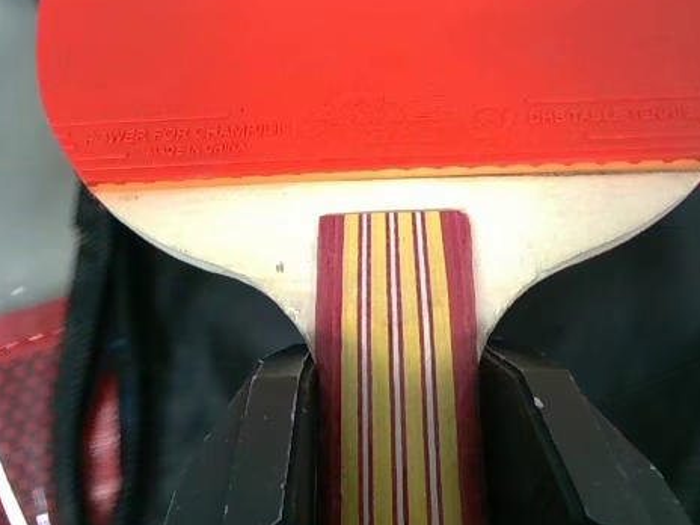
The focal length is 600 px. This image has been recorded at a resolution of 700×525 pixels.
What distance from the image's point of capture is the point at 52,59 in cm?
10.4

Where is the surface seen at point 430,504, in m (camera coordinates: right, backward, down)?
(0.011, -0.076, 0.031)

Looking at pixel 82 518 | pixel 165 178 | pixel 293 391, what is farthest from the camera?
pixel 82 518

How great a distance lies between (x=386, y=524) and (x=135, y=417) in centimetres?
10.2

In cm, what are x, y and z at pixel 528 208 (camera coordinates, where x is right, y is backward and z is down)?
(2.9, -9.8, -0.9)

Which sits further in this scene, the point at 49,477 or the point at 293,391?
the point at 49,477

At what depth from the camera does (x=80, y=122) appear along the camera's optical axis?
0.10 metres

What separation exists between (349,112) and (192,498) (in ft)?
0.22

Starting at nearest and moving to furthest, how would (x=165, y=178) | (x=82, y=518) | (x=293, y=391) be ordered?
(x=293, y=391), (x=165, y=178), (x=82, y=518)

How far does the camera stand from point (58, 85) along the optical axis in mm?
104

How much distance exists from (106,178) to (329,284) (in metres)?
0.04

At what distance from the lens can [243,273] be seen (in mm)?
97

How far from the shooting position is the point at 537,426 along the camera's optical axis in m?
0.07

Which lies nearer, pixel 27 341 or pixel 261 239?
pixel 261 239

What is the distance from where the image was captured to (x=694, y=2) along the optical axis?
0.10 metres

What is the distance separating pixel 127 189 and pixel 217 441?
0.05 meters

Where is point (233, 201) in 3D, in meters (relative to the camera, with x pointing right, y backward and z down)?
(-0.020, -0.101, -0.010)

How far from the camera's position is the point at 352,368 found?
0.09 metres

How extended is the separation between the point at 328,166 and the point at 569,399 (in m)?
0.05

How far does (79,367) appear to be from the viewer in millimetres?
160

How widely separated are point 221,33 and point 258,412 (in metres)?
0.07

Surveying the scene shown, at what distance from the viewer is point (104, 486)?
0.505 ft

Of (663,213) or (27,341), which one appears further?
(27,341)
